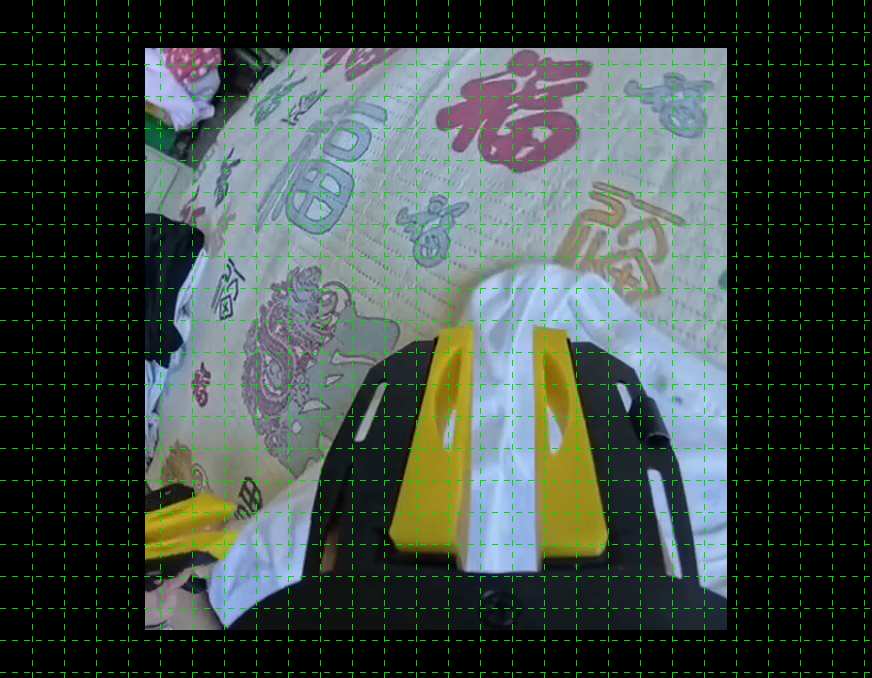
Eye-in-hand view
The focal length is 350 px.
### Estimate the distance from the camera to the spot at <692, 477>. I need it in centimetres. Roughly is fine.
13 centimeters

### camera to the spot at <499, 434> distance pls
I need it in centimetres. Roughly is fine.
17 centimeters

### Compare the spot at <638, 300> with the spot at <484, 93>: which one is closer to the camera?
The spot at <638, 300>

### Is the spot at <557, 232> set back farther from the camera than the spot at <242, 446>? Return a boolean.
False

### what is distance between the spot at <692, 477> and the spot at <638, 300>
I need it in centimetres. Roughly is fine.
9 centimeters

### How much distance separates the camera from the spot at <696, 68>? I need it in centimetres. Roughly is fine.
15 centimeters

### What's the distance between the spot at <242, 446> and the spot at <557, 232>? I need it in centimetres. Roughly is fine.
30 centimeters

